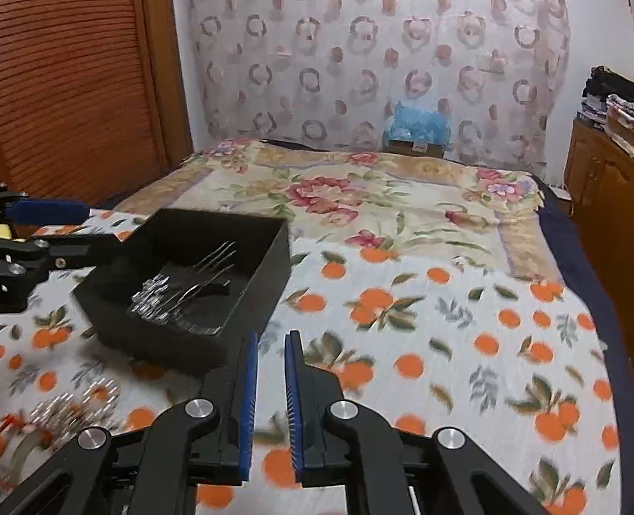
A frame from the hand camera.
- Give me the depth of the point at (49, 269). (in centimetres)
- 12.4 centimetres
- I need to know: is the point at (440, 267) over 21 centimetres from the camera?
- yes
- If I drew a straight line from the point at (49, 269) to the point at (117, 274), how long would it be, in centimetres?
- 13.3 centimetres
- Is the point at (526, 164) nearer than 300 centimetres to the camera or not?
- yes
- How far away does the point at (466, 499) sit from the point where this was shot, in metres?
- 0.050 metres
